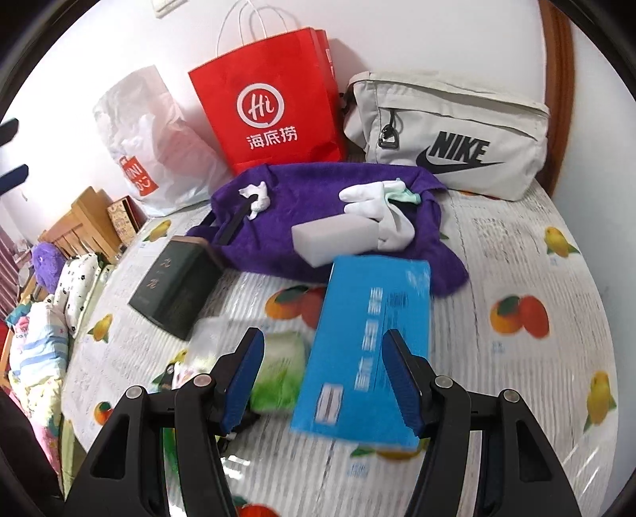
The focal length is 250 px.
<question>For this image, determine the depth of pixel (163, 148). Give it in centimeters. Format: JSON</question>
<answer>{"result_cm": 33.7}</answer>
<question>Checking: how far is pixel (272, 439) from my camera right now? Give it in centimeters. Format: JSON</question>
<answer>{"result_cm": 17.9}</answer>
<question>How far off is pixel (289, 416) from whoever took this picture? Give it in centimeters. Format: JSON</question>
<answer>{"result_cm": 19.3}</answer>
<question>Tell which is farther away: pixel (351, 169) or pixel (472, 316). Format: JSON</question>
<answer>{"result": "pixel (351, 169)"}</answer>
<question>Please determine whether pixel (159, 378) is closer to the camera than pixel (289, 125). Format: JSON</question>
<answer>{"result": true}</answer>
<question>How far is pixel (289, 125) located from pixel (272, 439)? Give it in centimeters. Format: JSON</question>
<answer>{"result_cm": 43.5}</answer>
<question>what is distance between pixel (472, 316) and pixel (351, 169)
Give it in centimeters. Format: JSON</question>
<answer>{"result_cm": 28.3}</answer>
